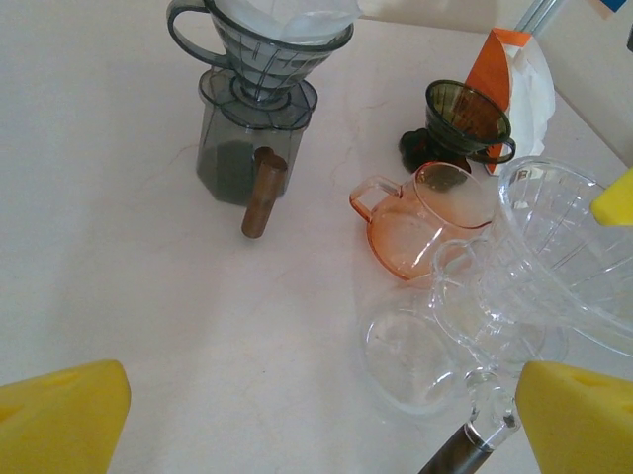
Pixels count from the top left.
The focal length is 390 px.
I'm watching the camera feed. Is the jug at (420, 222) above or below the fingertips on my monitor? In the picture, the jug at (420, 222) is above the fingertips.
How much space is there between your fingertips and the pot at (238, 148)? About 25.1cm.
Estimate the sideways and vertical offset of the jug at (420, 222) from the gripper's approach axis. You'd move 8.4cm right and 5.9cm down.
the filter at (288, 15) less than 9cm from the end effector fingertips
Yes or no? No.
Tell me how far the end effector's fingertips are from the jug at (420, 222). Something like 25.3cm.
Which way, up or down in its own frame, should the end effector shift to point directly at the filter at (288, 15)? Go up.
